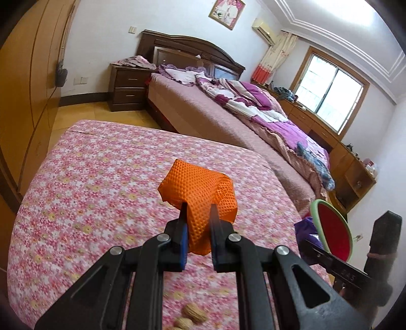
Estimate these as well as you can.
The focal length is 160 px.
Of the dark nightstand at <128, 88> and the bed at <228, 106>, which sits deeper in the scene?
The dark nightstand

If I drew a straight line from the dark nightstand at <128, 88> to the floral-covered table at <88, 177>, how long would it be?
About 1.58 m

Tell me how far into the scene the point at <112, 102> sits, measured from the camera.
About 1.38 m

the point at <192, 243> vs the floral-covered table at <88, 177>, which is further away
The floral-covered table at <88, 177>

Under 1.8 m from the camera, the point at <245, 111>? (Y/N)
Y

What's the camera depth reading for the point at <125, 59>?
About 1.30 m

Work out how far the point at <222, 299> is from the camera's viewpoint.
About 0.14 m

